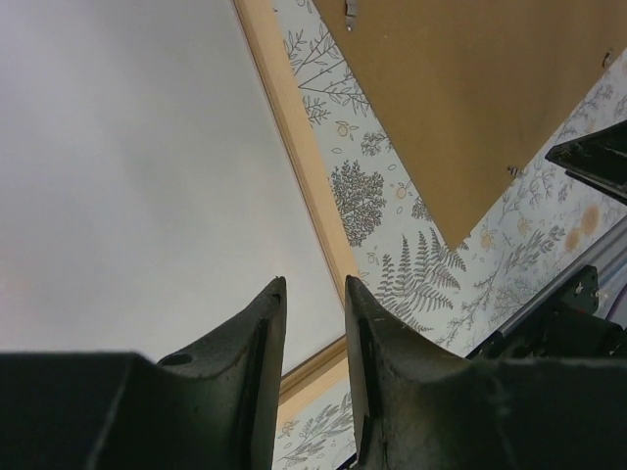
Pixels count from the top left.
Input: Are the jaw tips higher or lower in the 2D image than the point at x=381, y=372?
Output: higher
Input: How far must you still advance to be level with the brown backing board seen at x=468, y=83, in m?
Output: 0.217 m
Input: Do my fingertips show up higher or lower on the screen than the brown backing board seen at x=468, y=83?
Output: lower
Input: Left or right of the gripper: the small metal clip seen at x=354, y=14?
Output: right
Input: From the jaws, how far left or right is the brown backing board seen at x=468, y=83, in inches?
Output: right by 5.0 in
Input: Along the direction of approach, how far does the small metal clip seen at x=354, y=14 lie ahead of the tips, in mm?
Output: 191 mm
